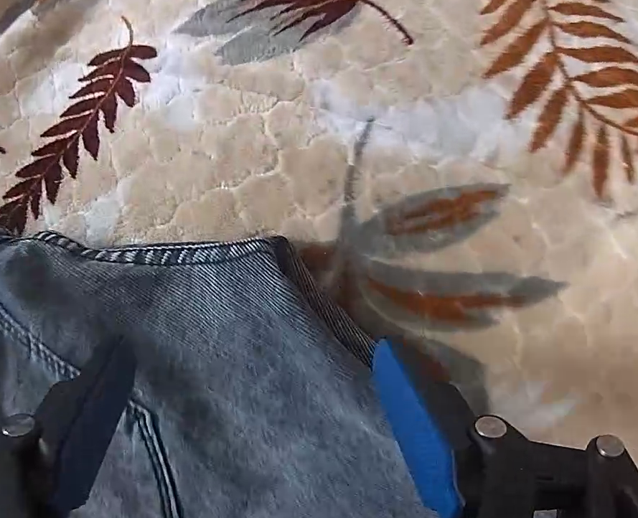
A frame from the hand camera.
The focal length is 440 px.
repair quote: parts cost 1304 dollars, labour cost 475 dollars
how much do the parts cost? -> 1304 dollars
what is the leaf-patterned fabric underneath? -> the denim garment
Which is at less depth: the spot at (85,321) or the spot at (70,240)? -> spot at (85,321)
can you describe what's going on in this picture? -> a faded grey-blue denim garment is lying on a beige, textured blanket printed with leaves in rust, dark red and grey. two gripper fingers with blue pads and black metal-bolted parts reach in from the bottom corners.
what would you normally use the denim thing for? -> wearing as clothing
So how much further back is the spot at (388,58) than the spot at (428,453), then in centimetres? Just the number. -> 12.8
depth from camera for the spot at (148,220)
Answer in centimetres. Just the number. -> 21.1
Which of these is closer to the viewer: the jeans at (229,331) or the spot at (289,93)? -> jeans at (229,331)
